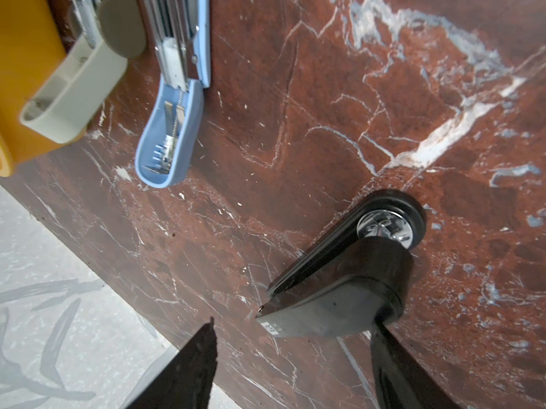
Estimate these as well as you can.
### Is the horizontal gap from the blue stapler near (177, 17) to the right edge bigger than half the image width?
yes

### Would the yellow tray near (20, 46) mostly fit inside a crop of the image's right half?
no

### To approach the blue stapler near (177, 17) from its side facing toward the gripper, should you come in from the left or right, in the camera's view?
right

